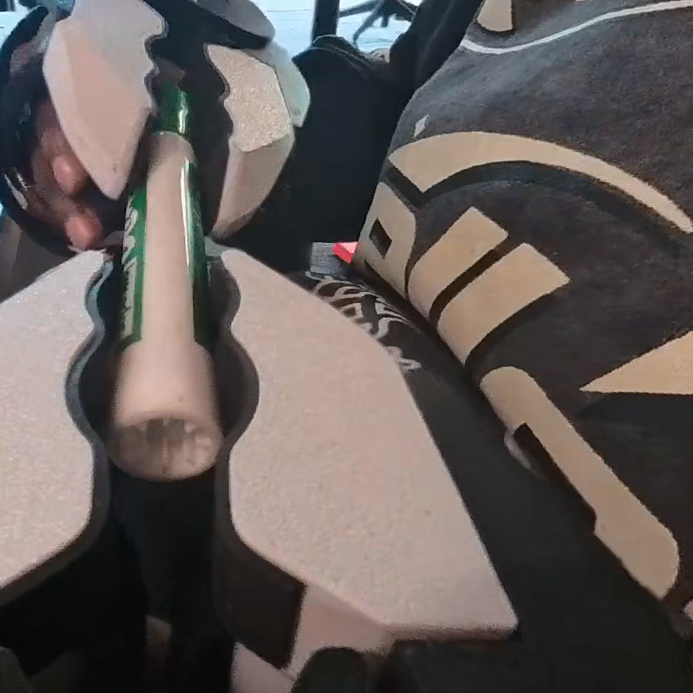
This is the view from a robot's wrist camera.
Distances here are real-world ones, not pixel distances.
Euclidean distance pixel (x=160, y=398) to pixel (x=639, y=278) - 3.7 inches.
depth reading for pixel (x=580, y=363) - 5.7 inches.
more distant: pixel (x=639, y=278) or pixel (x=160, y=398) - Pixel (x=639, y=278).
distance camera to pixel (x=27, y=490) - 2.8 inches.
pixel (x=122, y=454) camera depth - 3.8 inches.
